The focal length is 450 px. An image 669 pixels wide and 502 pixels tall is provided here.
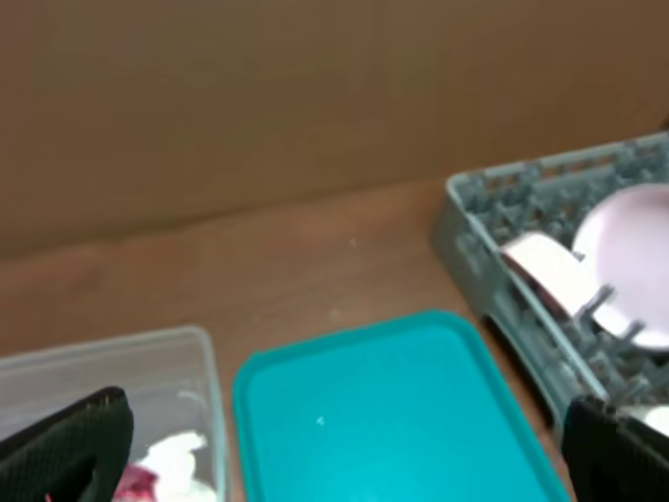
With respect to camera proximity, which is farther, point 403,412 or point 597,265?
point 597,265

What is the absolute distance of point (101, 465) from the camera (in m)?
0.085

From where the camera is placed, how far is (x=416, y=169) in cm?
74.7

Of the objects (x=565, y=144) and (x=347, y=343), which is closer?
(x=347, y=343)

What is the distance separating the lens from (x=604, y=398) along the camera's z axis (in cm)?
42.0

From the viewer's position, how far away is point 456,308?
1.980 feet

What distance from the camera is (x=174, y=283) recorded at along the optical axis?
0.606m

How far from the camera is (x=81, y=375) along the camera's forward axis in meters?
0.452

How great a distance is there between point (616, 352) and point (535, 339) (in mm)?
127

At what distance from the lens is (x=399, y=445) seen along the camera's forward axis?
1.578ft

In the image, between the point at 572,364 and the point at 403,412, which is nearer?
the point at 572,364

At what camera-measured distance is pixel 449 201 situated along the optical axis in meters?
0.606

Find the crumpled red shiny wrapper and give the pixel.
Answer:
(124,484)

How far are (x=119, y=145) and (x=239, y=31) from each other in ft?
0.654

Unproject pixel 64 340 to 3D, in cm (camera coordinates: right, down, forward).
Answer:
(-32.0, 10.7, 54.5)

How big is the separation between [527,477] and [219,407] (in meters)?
0.326

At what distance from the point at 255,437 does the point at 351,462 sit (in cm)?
10.4

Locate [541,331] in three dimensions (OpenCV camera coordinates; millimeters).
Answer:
(226, 88, 485)

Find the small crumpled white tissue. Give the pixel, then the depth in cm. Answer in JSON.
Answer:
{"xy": [174, 456], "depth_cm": 42.4}
